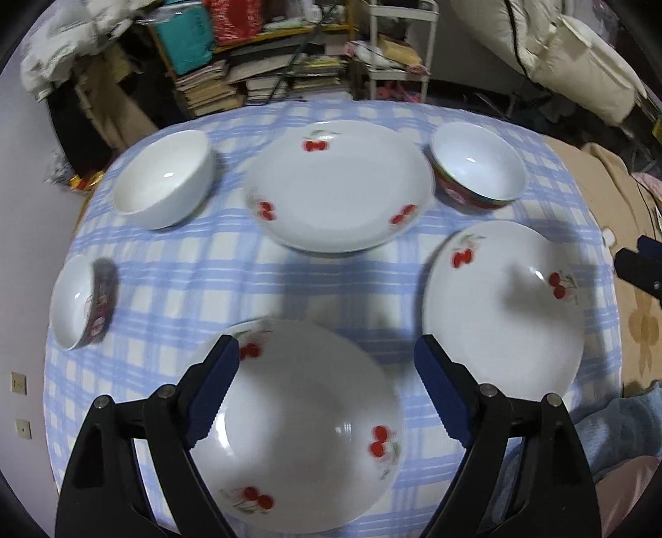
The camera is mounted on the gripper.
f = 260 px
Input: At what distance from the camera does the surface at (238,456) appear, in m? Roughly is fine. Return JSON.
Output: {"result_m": 0.16}
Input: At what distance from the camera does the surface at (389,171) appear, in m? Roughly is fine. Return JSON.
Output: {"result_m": 0.26}
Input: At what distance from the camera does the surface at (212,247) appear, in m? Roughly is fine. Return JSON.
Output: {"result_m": 0.23}
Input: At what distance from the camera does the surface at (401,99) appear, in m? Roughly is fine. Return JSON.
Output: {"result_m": 0.87}
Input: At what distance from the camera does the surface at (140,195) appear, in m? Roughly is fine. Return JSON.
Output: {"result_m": 0.25}
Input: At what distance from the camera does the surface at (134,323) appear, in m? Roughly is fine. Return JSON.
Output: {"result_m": 0.21}
